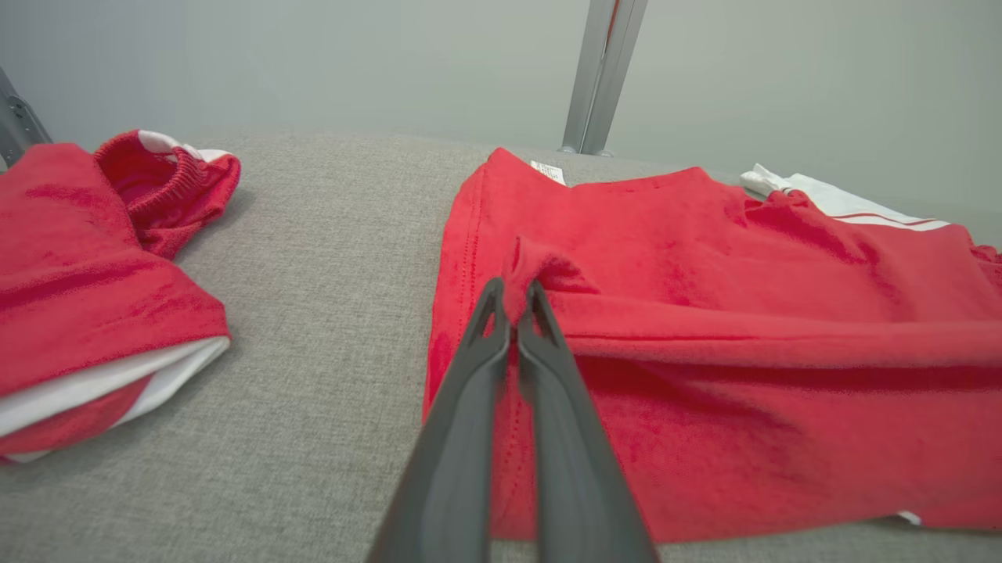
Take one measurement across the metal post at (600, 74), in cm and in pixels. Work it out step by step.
Real size ≈ 7.6 cm
Opposite edges: (576, 69), (625, 80)
Size in the image = √((625 - 576)² + (80 - 69)²) = 50 px
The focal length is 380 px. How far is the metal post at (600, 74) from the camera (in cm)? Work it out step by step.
Depth = focal length × real size / size in the image = 380 × 7.6 / 50 = 57.8 cm
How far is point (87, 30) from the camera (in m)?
0.55
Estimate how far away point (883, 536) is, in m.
0.13
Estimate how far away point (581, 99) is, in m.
0.60
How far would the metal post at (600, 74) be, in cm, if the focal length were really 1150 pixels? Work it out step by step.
Depth = focal length × real size / size in the image = 1150 × 7.6 / 50 = 174.8 cm
